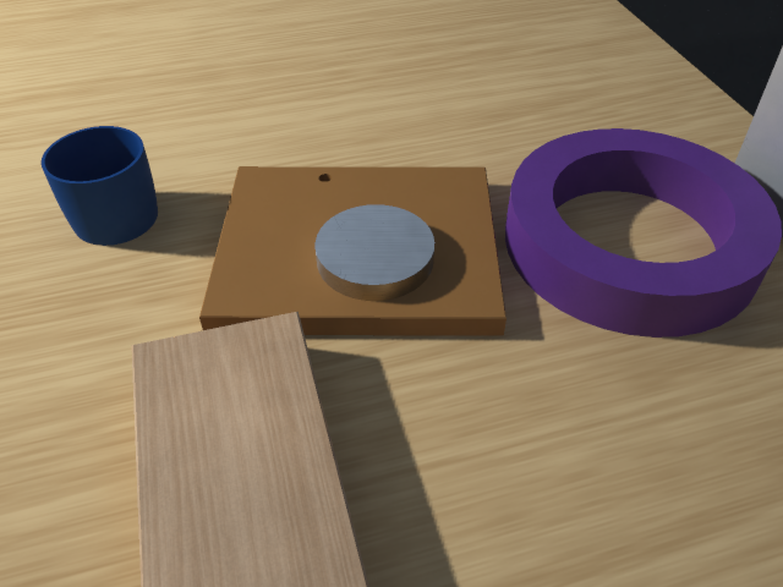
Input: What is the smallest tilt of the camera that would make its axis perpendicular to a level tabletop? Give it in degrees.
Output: about 44 deg
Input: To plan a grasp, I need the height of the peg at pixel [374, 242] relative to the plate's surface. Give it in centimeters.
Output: about 0.9 cm
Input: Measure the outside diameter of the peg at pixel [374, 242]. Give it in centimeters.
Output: about 4.9 cm
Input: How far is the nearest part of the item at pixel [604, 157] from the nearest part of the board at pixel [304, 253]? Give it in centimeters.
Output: about 0.6 cm
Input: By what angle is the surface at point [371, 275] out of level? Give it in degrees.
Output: about 0 deg
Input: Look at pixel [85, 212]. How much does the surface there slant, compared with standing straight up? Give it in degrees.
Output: about 2 deg
